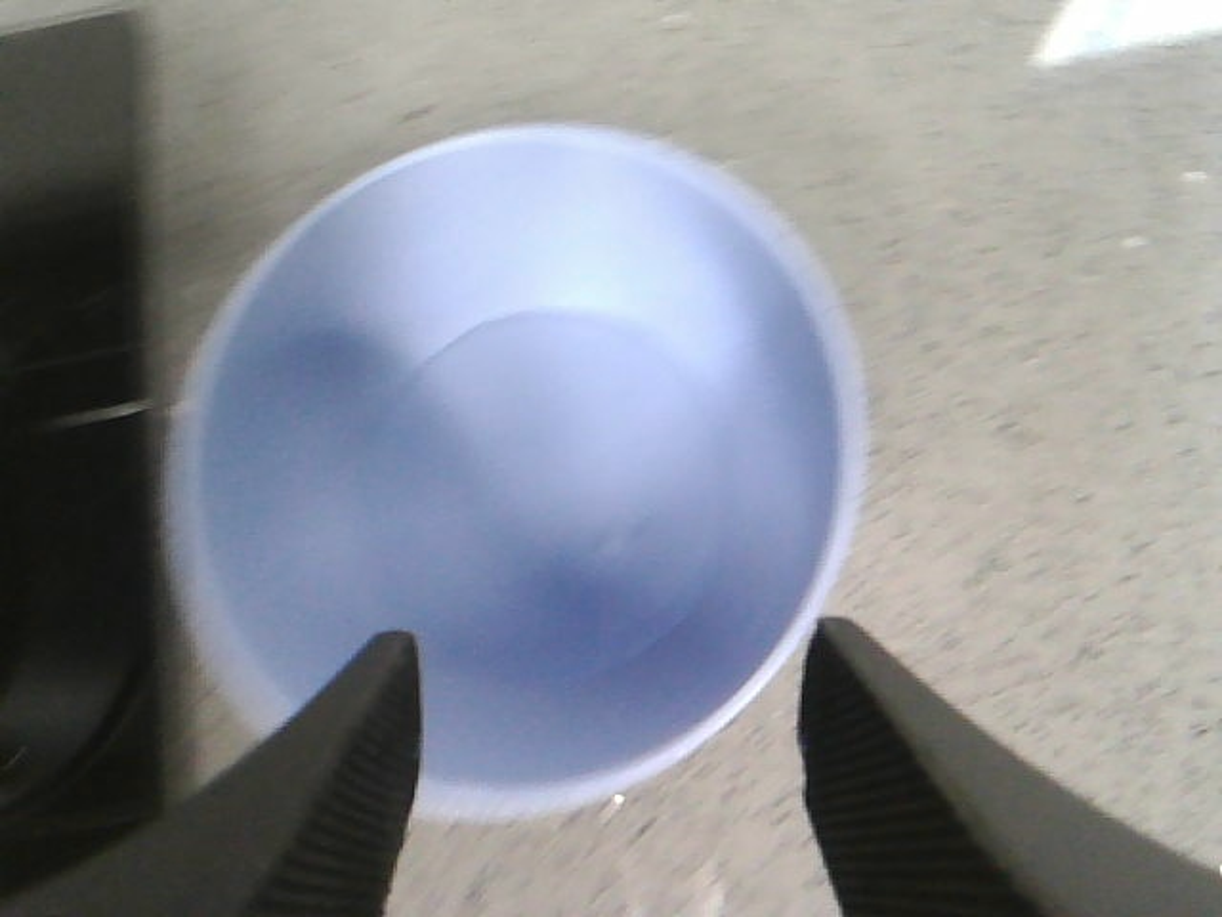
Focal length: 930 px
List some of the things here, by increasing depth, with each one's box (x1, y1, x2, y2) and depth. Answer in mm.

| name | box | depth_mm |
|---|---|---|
| black plastic object | [0, 15, 160, 894] | 259 |
| blue bowl | [168, 126, 865, 820] | 277 |

